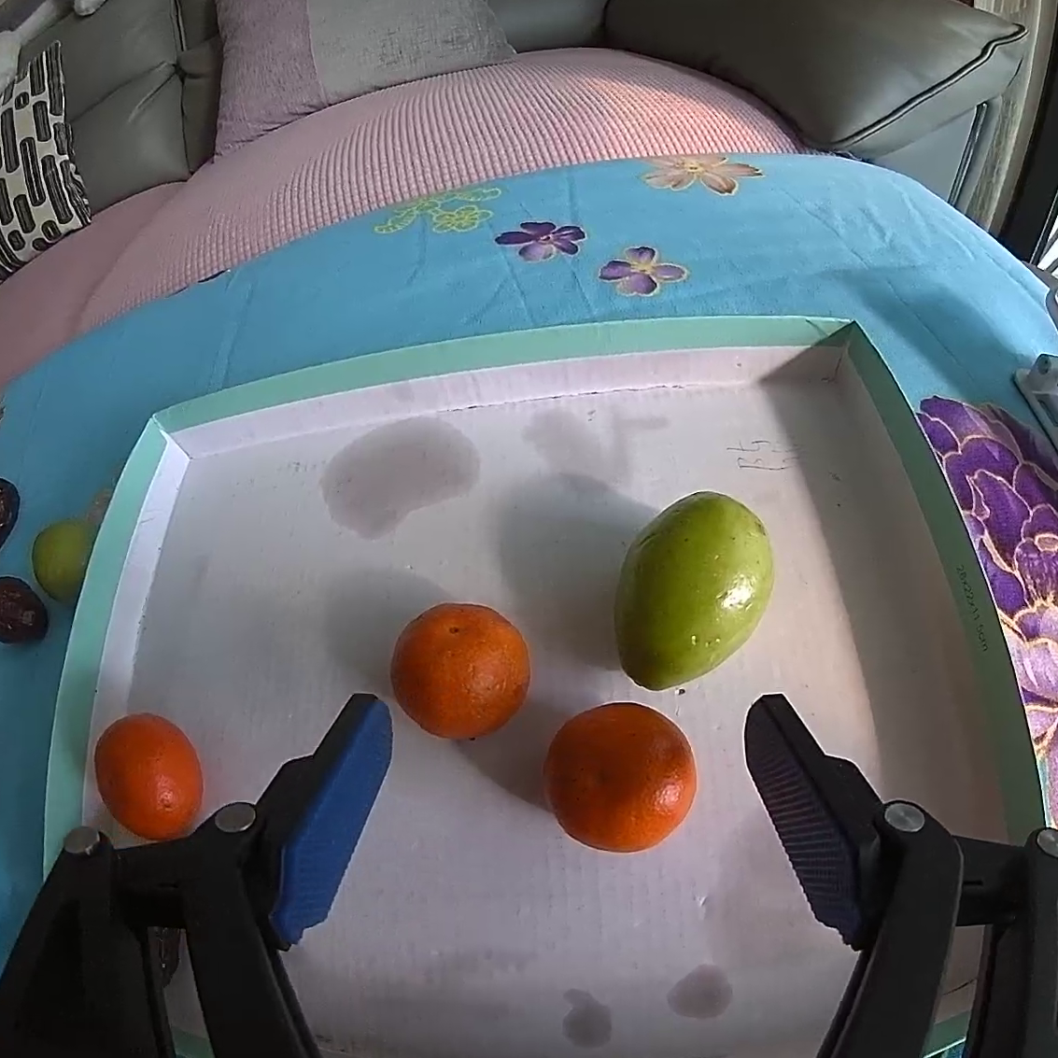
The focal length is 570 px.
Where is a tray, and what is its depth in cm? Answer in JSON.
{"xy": [491, 966], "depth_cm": 12.2}
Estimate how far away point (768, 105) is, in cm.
40.6
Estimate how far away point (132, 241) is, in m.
0.437
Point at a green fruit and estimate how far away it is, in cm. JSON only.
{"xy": [698, 570], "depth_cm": 13.5}
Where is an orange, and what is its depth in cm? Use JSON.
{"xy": [621, 768], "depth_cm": 11.7}
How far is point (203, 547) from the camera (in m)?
0.195
